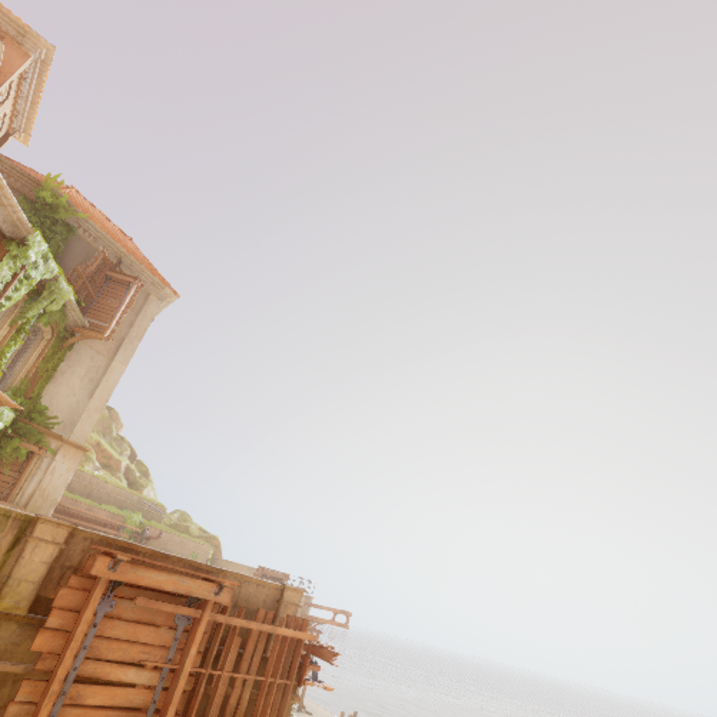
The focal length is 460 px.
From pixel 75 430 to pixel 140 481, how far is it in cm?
2027

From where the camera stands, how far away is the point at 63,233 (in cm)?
1956

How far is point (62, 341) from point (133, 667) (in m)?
15.0

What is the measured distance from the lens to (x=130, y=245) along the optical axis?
2377 cm

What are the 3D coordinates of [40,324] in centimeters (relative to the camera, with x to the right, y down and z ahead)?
(-1195, -116, 1808)

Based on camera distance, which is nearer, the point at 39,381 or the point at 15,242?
the point at 15,242

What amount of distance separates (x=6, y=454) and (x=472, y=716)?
252 feet

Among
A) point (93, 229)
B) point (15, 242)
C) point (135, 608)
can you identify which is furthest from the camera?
point (93, 229)

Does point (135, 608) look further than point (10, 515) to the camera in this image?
Yes

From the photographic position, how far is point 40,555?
25.3 feet

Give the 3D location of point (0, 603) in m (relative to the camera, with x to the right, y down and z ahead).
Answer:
(-5.65, 3.92, 7.21)

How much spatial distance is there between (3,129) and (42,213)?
19.2 ft

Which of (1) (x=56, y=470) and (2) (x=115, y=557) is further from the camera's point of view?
(1) (x=56, y=470)

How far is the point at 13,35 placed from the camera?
60.0ft

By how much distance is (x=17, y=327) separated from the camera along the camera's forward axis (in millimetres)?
16450

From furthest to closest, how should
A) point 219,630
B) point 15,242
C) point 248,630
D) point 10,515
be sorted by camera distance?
point 15,242
point 248,630
point 219,630
point 10,515

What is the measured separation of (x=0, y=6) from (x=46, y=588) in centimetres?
2037

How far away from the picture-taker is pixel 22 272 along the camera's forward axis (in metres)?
15.1

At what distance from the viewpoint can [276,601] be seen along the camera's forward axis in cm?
1022

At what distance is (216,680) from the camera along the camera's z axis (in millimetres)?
8718

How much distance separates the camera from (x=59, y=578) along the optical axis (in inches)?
309

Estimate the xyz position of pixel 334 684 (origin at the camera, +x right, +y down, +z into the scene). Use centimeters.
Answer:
(-348, 4796, 6324)

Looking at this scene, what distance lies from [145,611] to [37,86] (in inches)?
847
